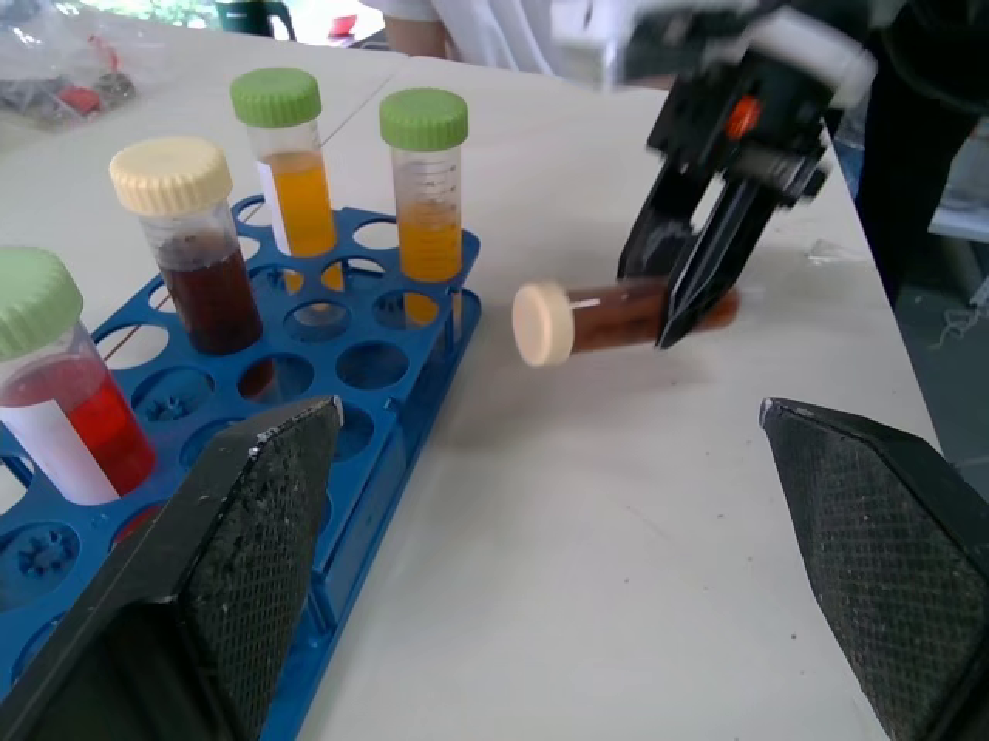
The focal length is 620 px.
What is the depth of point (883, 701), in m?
0.071
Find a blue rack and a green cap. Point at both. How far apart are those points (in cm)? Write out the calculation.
Blue rack: pixel (379, 343), depth ≈ 24.7 cm
Green cap: pixel (424, 119), depth ≈ 22.7 cm
Gap across the image ≈ 8.4 cm
Depth gap = 24.7 - 22.7 = 2.0 cm
Distance = sqrt(gap across the image^2 + depth gap^2) = sqrt(8.4^2 + 2.0^2) = 8.6 cm
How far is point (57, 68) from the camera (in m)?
0.493
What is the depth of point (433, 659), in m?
0.203
